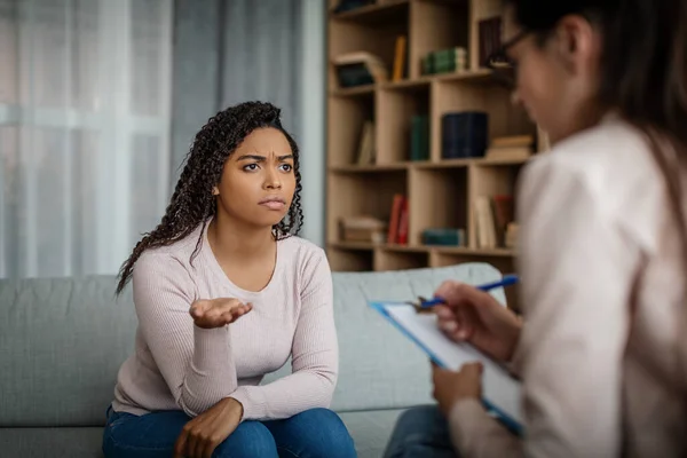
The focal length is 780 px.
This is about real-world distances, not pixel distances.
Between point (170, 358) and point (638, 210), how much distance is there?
99 cm

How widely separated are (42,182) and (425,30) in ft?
6.45

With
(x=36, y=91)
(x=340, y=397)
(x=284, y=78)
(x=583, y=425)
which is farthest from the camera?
(x=284, y=78)

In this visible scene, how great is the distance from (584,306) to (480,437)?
0.21m

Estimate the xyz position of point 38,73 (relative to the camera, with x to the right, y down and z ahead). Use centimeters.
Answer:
(-137, -70, 349)

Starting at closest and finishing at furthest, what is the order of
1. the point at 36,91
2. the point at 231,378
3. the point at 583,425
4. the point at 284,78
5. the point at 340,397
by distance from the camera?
the point at 583,425
the point at 231,378
the point at 340,397
the point at 36,91
the point at 284,78

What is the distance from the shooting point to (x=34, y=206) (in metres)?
3.48

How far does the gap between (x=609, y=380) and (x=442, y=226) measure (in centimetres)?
332

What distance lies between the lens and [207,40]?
3861 mm

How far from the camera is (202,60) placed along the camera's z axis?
12.6ft

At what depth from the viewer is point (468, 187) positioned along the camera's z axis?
363cm

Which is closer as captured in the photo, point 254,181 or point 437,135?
point 254,181

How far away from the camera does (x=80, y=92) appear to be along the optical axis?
3.57 m

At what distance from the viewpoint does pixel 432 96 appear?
3723 millimetres

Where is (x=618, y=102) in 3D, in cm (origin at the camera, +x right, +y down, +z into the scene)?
(28, -13, 78)

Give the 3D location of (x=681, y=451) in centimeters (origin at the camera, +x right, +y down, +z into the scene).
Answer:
(33, 22, 76)

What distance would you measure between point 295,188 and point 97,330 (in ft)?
2.13

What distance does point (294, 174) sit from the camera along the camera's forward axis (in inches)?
69.2

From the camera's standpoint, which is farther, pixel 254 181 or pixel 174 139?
pixel 174 139

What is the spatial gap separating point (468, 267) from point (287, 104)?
1.96m

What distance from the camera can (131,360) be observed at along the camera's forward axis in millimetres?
1653

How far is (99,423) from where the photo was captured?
6.42 feet

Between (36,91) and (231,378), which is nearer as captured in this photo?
(231,378)
